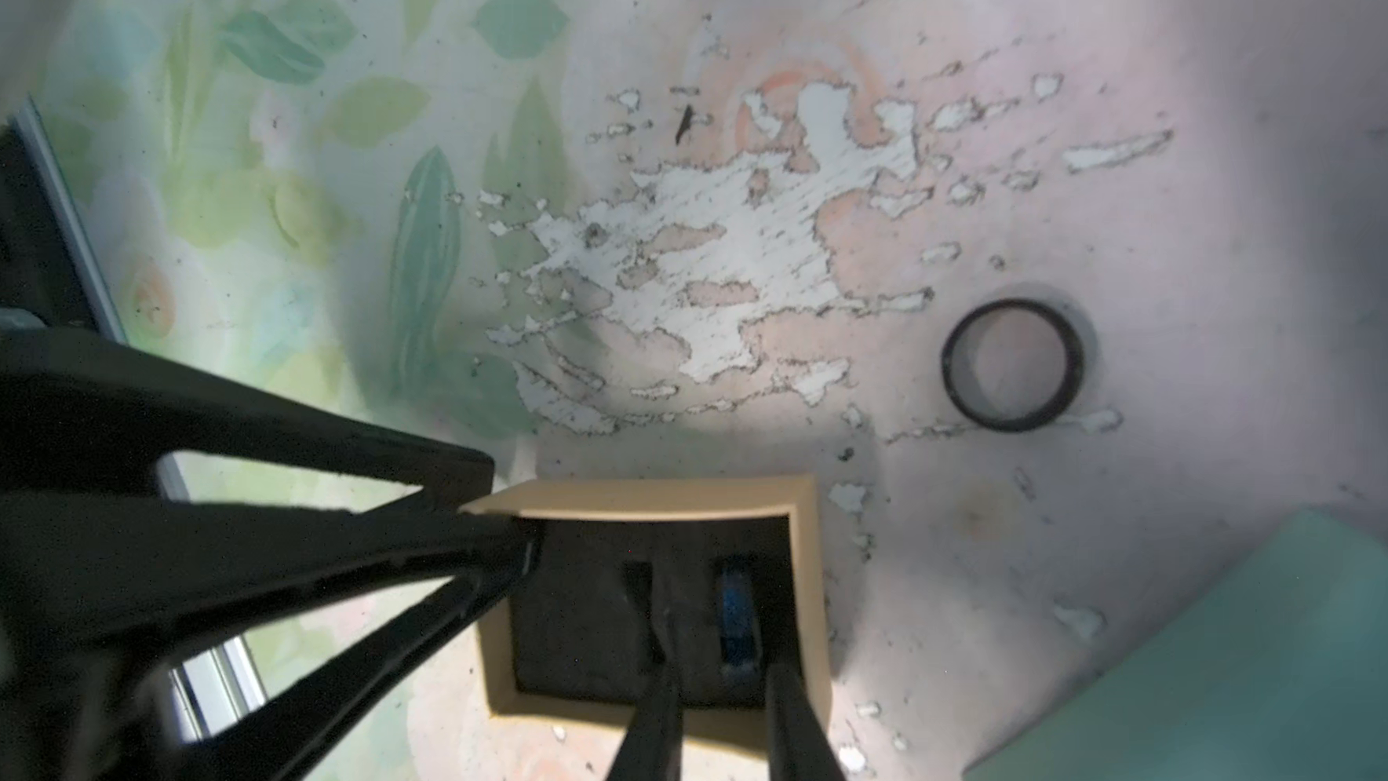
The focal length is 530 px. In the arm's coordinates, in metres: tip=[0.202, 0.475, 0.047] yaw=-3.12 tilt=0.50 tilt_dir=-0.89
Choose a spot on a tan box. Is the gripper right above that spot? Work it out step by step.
Tan box: at (808, 600)
Going straight down, the gripper lands at: (745, 623)
Error right in the picture ≈ 0.014 m
Error up in the picture ≈ 0.009 m
Picture right, in the arm's axes = (cos(yaw), sin(yaw)) = (cos(-3.12), sin(-3.12)) = (-1.000, -0.022)
Picture up, in the arm's axes = (-sin(yaw), cos(yaw)) = (0.022, -1.000)
Move = error right × picture right + error up × picture up = 0.014 × (-1.000, -0.022) + 0.009 × (0.022, -1.000) = (-0.014, -0.009) m
Target = tip + move = (0.202, 0.475) + (-0.014, -0.009) = (0.188, 0.466) m
Length of the move = √((-0.014)² + (-0.009)²) = 0.017 m
Lined up (within 0.02 m)? 0.017 < 0.02, so yes
